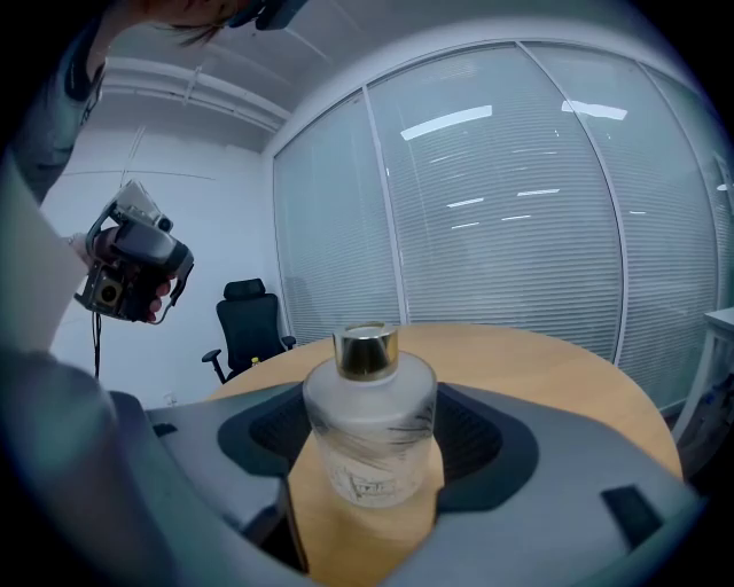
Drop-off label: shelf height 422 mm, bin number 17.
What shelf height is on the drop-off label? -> The shelf height is 422 mm.
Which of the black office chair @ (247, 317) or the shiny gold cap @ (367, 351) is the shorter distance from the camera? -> I'd say the shiny gold cap.
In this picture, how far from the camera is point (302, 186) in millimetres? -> 1145 millimetres from the camera.
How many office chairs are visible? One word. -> One
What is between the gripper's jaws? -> A frosted bottle with a gold cap is between the gripper's jaws.
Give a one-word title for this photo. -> Bottle
